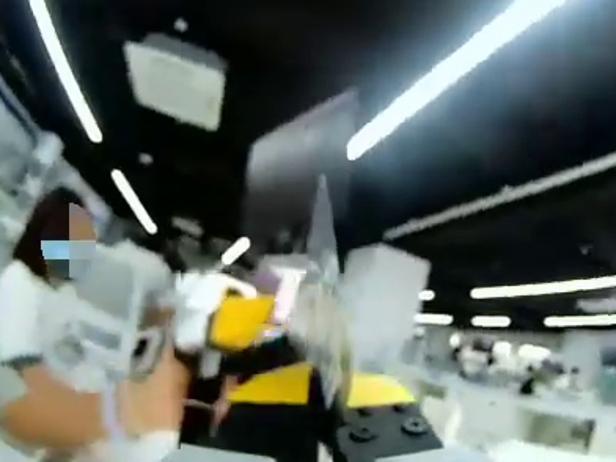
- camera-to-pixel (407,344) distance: 4.50 meters.
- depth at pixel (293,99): 2.89 meters.
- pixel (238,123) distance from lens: 3.38 meters.
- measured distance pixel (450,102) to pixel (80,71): 3.97 meters.
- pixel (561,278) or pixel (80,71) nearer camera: Pixel (80,71).
